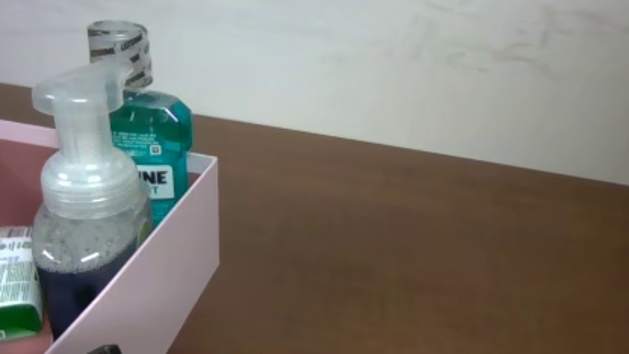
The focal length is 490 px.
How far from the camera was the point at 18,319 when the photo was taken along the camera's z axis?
0.302m

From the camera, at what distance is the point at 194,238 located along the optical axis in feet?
1.045

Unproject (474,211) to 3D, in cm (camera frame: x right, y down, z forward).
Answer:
(16.6, 3.5, 49.2)

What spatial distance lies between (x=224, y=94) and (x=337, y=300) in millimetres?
363

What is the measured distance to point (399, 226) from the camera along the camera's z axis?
0.454 metres

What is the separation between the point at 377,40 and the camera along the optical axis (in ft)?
1.864

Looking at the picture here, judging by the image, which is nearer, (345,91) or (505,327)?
(505,327)

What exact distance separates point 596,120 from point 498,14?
0.177m

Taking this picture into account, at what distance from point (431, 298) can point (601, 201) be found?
0.991ft

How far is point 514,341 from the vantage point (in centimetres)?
33.1

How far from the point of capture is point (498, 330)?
1.114 ft

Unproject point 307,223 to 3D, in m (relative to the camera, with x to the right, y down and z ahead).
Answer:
(-0.005, 0.042, 0.448)

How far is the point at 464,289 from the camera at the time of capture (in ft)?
1.242

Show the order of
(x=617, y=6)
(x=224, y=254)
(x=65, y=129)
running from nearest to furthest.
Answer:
(x=65, y=129) → (x=224, y=254) → (x=617, y=6)

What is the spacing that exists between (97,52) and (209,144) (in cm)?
30.1

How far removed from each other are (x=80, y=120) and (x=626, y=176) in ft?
2.006

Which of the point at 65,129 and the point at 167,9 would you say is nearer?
the point at 65,129

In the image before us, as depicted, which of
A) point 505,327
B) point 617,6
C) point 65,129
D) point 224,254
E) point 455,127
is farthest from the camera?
point 455,127

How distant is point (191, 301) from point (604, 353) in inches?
11.49

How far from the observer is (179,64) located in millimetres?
631

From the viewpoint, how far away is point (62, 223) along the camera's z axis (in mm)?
239

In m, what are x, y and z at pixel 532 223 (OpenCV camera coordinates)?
(0.224, 0.047, 0.480)

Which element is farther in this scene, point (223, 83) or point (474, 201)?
point (223, 83)
